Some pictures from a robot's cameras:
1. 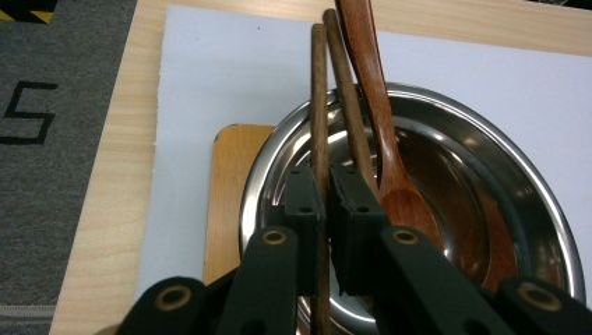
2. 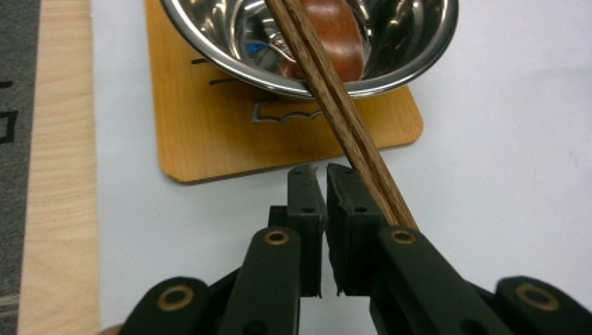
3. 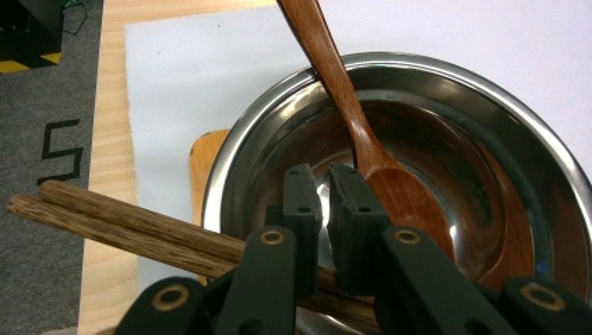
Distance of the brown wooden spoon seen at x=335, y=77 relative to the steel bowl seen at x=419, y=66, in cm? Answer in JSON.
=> {"answer_cm": 3.7}
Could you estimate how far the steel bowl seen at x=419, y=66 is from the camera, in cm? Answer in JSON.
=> {"answer_cm": 12.5}
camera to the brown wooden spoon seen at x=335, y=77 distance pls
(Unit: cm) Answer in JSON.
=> {"answer_cm": 11.8}
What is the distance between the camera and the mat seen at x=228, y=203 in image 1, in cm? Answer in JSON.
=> {"answer_cm": 15.5}
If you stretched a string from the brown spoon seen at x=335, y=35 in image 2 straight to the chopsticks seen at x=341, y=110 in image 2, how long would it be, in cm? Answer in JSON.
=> {"answer_cm": 8.1}
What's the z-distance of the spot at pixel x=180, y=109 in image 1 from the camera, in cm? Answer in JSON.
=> {"answer_cm": 17.5}
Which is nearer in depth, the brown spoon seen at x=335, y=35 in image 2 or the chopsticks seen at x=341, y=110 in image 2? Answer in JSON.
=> {"answer": "chopsticks"}
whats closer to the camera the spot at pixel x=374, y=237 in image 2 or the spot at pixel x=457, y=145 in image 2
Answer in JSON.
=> {"answer": "spot at pixel x=374, y=237 in image 2"}
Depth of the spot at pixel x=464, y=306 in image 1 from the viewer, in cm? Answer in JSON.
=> {"answer_cm": 5.1}
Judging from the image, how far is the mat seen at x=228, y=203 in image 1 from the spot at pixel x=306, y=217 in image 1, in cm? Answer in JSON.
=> {"answer_cm": 8.7}
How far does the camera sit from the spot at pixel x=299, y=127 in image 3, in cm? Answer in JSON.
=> {"answer_cm": 13.2}
